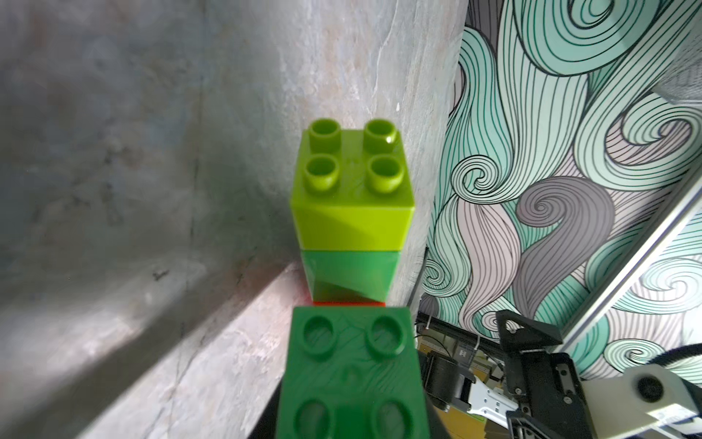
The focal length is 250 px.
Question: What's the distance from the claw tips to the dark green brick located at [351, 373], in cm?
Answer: Approx. 4.2 centimetres.

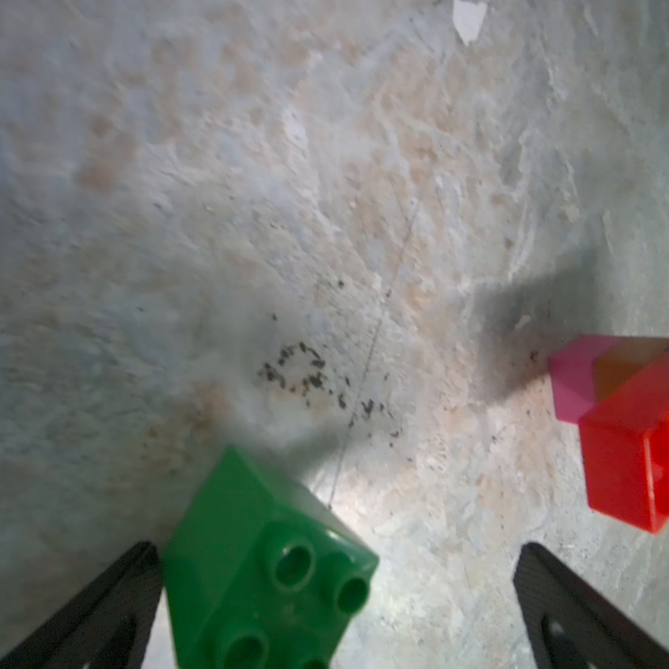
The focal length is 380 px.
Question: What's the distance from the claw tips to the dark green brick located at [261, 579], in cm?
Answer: Approx. 2.6 centimetres.

